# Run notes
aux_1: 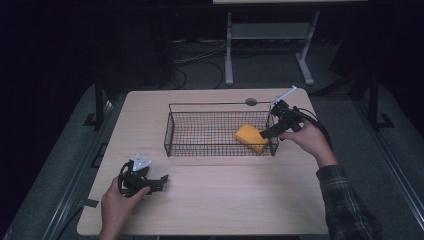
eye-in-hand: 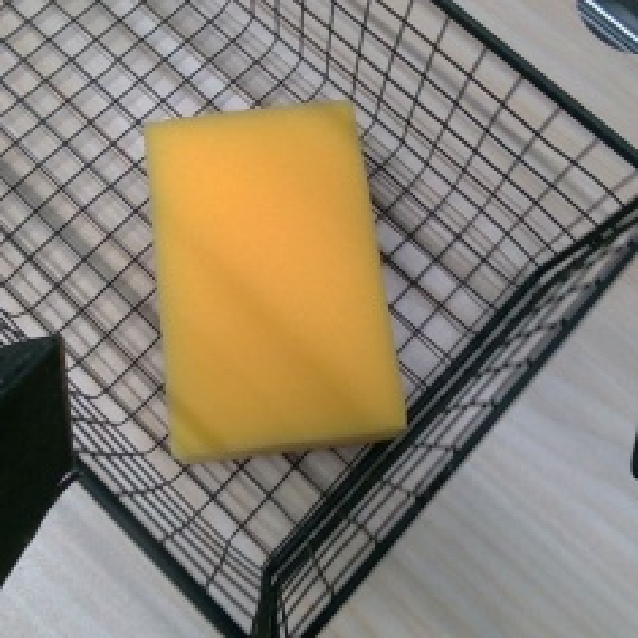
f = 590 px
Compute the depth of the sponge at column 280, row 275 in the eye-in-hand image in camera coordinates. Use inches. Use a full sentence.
The distance from the camera to the sponge at column 280, row 275 in the eye-in-hand image comes out to 7.1 in.
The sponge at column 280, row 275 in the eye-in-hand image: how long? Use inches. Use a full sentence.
Based on the photo, the length of the sponge at column 280, row 275 in the eye-in-hand image is estimated at 4.3 in.
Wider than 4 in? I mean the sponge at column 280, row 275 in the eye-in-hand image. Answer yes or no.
No.
